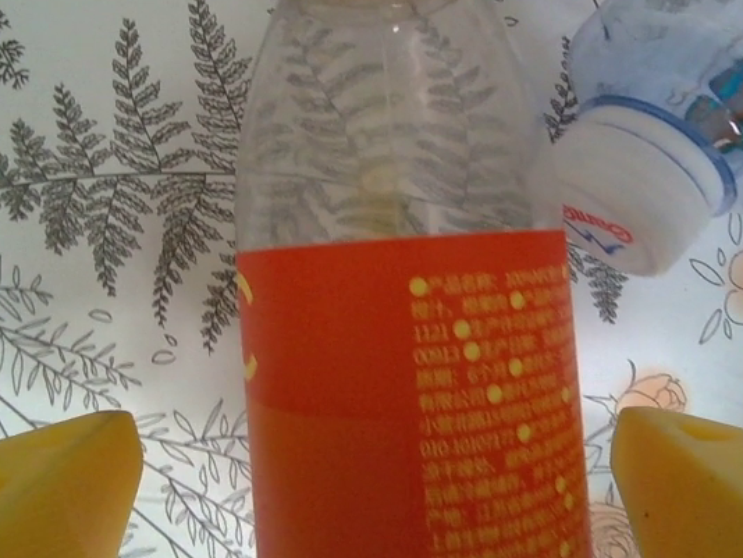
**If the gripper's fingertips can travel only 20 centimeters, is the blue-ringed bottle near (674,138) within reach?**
yep

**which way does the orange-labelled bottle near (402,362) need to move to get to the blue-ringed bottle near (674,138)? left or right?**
right

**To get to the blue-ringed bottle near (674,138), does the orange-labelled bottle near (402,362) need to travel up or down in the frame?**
up

